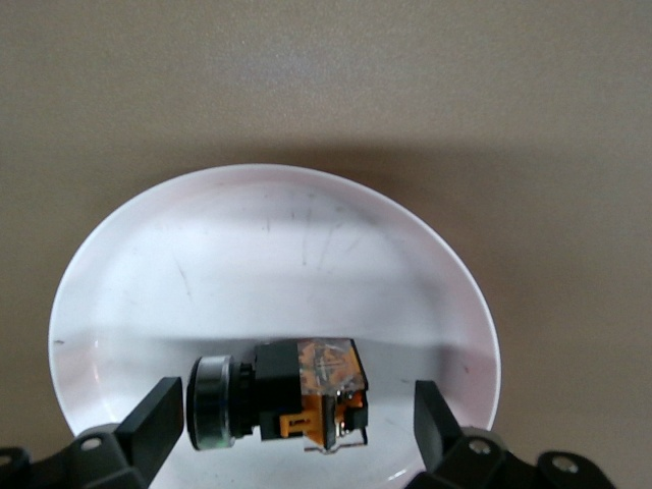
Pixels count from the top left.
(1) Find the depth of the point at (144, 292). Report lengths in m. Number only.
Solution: 0.168
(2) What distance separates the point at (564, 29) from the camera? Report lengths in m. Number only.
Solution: 0.135
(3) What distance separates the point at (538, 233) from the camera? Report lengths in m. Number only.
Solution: 0.156
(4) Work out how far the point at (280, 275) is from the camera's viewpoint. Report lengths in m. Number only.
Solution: 0.164
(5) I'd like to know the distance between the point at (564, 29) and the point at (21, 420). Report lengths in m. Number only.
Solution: 0.293
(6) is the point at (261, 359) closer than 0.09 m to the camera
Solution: no
